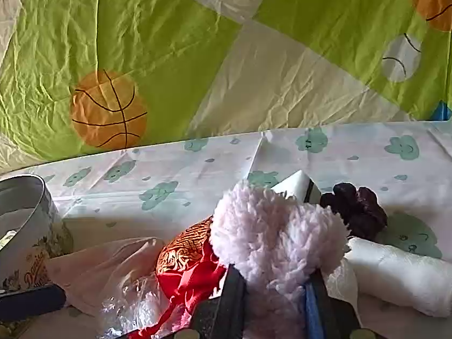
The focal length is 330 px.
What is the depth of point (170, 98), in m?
0.472
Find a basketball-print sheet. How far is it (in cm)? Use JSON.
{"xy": [213, 7], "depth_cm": 38.7}
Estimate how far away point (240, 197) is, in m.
0.127
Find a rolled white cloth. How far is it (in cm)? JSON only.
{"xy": [407, 275], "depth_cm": 17.7}
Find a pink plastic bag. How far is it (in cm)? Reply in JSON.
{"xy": [95, 270], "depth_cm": 23.7}
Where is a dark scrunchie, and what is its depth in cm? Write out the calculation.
Location: (356, 208)
Endpoints: (334, 185), (379, 233)
Span in pixels = √((379 - 334)² + (233 - 185)²) = 66 px
Actual span ≈ 5.3 cm
Depth = focal length · actual span / span in pixels = 330 · 5.3 / 66 = 26.5 cm
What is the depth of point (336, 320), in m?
0.086
